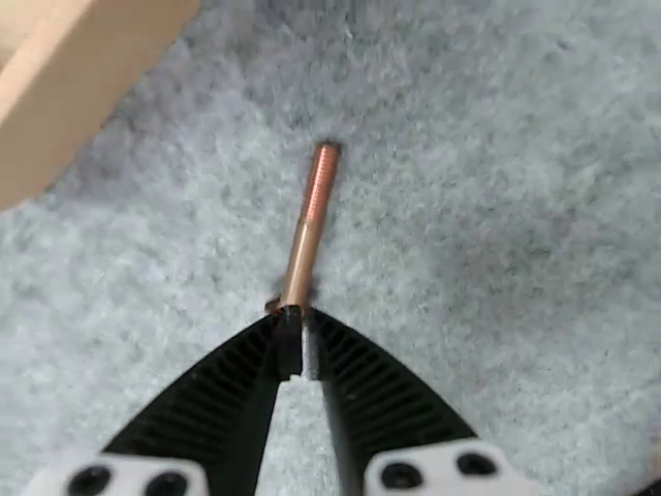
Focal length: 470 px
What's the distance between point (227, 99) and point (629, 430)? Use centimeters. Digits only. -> 22.1
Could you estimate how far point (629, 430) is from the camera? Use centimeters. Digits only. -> 20.9
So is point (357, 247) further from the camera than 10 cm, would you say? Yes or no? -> Yes
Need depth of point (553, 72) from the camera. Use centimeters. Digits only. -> 16.1
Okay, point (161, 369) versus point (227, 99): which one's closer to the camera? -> point (227, 99)
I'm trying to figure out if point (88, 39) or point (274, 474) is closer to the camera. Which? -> point (88, 39)
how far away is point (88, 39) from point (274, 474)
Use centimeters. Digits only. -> 19.7
